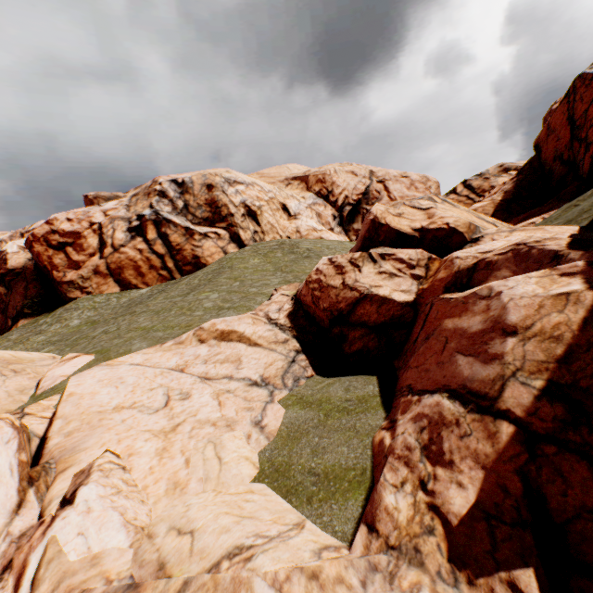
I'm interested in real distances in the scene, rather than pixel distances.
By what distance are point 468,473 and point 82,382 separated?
11.5m

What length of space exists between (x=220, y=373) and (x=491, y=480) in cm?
923

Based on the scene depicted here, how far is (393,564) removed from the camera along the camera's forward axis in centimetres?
426

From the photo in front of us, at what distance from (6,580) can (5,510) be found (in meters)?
1.24

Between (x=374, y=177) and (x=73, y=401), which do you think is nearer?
(x=73, y=401)

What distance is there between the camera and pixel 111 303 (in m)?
32.8

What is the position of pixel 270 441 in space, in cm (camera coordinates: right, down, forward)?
(-77, 421, 862)

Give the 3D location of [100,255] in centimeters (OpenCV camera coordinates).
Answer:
(-2363, -497, 3575)

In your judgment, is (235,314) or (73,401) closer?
(73,401)

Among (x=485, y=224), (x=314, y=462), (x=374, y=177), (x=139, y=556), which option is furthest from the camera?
(x=374, y=177)

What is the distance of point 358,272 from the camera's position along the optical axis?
1272 cm

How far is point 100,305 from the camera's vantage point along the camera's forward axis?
32.5m

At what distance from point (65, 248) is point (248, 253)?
909 inches

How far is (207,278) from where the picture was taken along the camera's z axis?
28.5 meters

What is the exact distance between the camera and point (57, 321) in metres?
30.3

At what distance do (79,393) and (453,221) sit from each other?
1634cm

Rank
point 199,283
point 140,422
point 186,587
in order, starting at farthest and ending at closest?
point 199,283 > point 140,422 > point 186,587

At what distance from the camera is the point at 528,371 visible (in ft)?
16.7

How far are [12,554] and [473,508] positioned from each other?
7.76 m

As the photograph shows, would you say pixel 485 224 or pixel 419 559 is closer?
pixel 419 559

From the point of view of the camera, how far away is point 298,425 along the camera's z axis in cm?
904

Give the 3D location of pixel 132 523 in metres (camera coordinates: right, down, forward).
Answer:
(-3.15, 4.38, 5.70)

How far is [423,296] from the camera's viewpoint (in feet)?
33.9
